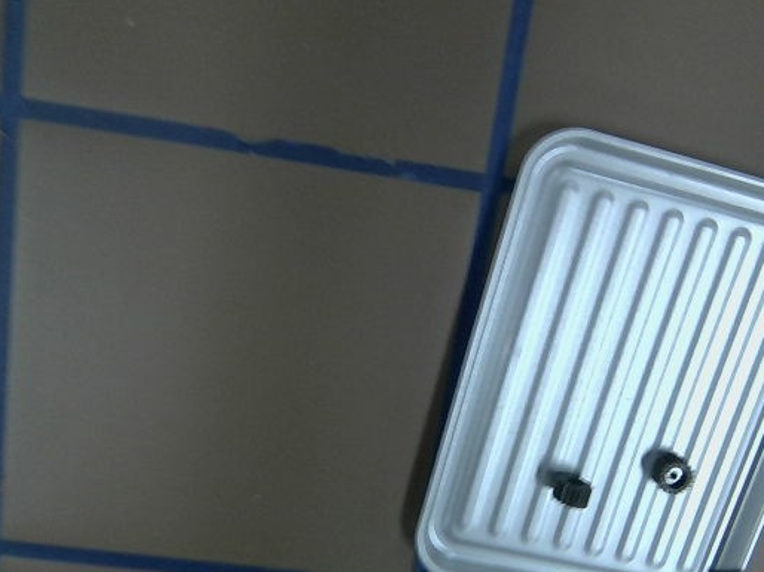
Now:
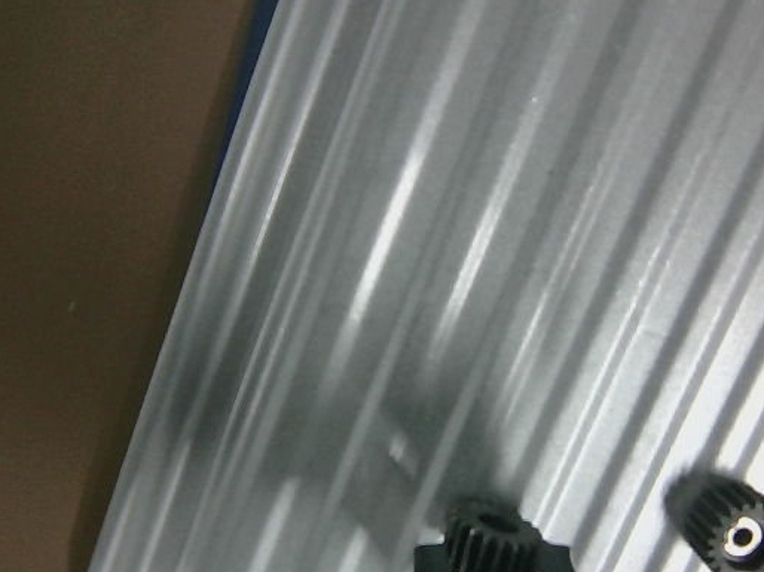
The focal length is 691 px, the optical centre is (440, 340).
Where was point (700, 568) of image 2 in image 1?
[659, 489]
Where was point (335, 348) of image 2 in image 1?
[501, 422]
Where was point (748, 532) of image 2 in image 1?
[675, 473]
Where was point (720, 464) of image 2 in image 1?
[662, 445]
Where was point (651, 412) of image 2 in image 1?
[631, 429]
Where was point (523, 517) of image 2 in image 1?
[583, 478]
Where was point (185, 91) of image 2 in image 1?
[435, 334]
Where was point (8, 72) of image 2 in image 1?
[368, 337]
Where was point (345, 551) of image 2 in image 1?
[511, 500]
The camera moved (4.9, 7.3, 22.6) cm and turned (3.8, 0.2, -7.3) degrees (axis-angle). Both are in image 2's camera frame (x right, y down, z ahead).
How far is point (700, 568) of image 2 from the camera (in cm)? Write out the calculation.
In image 1: (659, 489)
Lens distortion: small
With the camera's turn undone = (659, 489) rotated by (-3.8, -0.2, 7.3) degrees = (636, 565)
Shift in x = 636 - 700 = -64 px
Pixels from centre = 636 - 440 = 196 px
Depth = (focal length * move right - pixels from centre * move ahead) / shift = (691 * 4.9 - 196 * 22.6) / (-64) = (3385.9 - 4429.6) / (-64) = -1043.7 / (-64) = 16.3 cm
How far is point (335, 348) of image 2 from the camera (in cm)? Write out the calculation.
In image 1: (501, 422)
Lens distortion: small
With the camera's turn undone = (501, 422) rotated by (-3.8, -0.2, 7.3) degrees = (485, 476)
Shift in x = 485 - 335 = 150 px
Pixels from centre = 485 - 440 = 45 px
Depth = (focal length * move right - pixels from centre * move ahead) / shift = (691 * 4.9 - 45 * 22.6) / 150 = (3385.9 - 1017) / 150 = 2368.9 / 150 = 15.8 cm
